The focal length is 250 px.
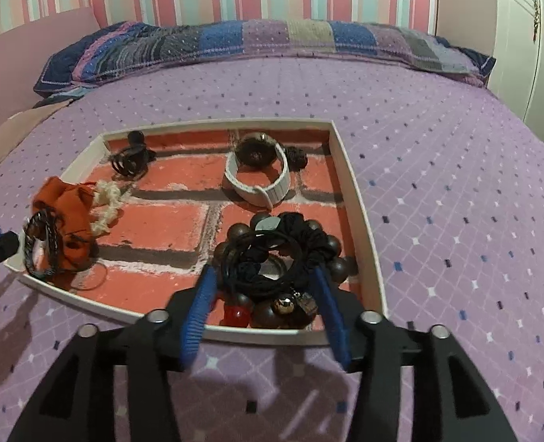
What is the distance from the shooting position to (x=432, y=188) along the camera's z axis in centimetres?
23.9

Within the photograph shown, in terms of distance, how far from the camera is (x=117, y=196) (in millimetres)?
214

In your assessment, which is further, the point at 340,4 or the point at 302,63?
the point at 340,4

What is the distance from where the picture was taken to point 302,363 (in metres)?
0.132

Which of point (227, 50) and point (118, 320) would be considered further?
point (227, 50)

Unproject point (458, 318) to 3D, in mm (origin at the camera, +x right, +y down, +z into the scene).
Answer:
(145, 77, 138)

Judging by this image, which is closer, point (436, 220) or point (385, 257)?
point (385, 257)

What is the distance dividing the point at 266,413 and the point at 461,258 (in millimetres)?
202

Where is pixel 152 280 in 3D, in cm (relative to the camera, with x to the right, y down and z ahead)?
(-9.2, 4.7, 17.1)

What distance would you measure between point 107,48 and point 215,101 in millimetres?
956

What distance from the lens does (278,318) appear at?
136 millimetres

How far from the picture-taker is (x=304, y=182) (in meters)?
0.246

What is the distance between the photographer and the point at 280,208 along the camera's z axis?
0.725ft

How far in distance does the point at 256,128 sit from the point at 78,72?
45.12 inches

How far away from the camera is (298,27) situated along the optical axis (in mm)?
680

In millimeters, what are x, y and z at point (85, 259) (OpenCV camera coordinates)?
(-159, 36, 165)

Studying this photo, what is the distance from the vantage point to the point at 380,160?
10.77 inches

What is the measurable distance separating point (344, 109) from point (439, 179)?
0.662 ft

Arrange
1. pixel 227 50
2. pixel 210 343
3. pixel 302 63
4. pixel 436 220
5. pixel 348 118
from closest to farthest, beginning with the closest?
pixel 210 343 < pixel 436 220 < pixel 348 118 < pixel 302 63 < pixel 227 50

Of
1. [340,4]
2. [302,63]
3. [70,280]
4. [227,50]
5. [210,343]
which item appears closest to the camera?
[210,343]

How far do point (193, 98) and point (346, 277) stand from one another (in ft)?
1.464

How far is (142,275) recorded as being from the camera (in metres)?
0.173

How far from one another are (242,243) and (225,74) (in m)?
0.580
